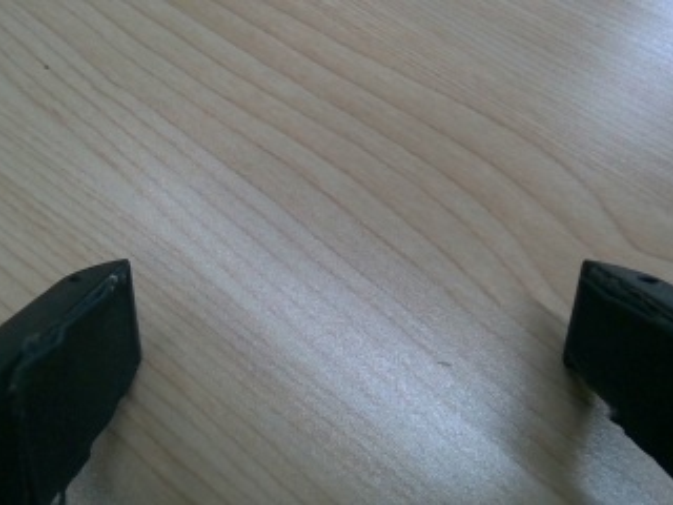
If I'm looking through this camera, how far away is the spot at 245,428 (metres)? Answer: 0.092 metres
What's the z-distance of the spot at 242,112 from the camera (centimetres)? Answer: 12.9 centimetres
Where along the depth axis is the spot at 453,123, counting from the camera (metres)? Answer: 0.130 metres
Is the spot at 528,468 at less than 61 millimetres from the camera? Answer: no
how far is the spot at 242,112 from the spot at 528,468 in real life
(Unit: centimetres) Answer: 11.1 centimetres
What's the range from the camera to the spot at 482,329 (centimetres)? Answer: 10.3 centimetres
